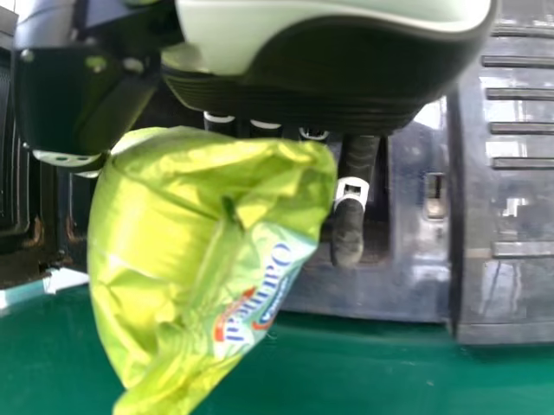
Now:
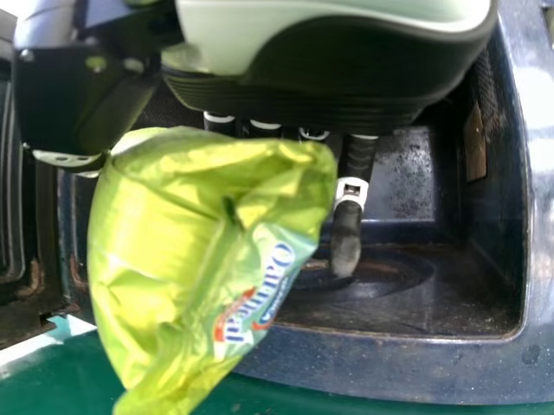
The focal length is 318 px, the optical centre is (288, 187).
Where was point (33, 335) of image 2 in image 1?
[32, 280]
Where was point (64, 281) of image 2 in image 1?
[60, 238]
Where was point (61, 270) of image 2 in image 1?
[58, 229]
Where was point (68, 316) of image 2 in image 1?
[62, 268]
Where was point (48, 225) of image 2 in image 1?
[49, 191]
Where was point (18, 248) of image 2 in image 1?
[25, 208]
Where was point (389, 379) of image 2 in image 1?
[300, 298]
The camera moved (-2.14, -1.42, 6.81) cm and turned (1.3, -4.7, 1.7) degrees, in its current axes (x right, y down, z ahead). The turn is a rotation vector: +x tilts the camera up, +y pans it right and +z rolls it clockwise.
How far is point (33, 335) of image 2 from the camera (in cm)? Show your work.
In image 1: (32, 280)
Lens distortion: too large to triangulate
Depth by eye ≈ 17.3 cm
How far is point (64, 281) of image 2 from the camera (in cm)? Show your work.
In image 1: (60, 238)
Lens distortion: too large to triangulate
Depth by eye ≈ 21.2 cm
